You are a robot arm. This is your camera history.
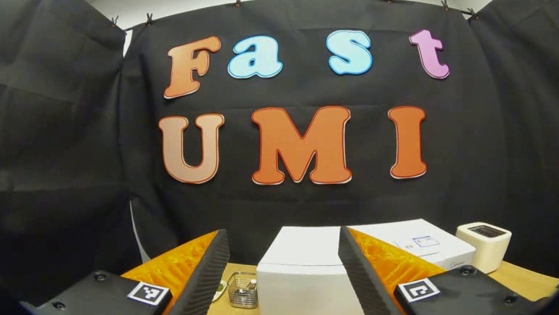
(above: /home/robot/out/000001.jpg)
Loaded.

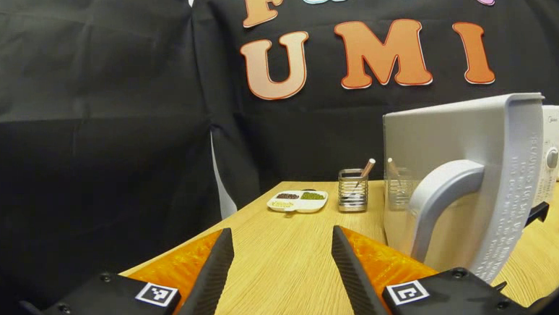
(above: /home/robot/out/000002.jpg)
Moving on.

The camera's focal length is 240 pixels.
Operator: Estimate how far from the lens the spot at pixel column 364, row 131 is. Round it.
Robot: About 0.86 m
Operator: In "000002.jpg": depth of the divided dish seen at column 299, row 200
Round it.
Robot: About 0.66 m
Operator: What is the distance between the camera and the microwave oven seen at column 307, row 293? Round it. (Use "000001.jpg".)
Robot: About 0.34 m
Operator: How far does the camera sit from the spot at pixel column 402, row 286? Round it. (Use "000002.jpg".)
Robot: About 0.07 m
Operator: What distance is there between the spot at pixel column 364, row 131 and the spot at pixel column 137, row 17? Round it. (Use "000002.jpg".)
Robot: About 1.09 m
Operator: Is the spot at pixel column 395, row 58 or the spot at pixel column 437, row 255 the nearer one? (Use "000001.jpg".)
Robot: The spot at pixel column 437, row 255
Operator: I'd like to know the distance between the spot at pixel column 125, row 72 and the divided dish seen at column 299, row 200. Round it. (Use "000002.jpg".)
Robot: About 0.76 m
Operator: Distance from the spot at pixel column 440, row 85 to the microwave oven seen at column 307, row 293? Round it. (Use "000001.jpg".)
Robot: About 0.97 m
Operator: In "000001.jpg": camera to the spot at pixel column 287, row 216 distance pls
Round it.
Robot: About 0.85 m
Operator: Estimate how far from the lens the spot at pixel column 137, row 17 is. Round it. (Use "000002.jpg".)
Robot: About 0.65 m
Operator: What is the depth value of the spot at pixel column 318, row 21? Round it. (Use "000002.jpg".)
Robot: About 0.82 m
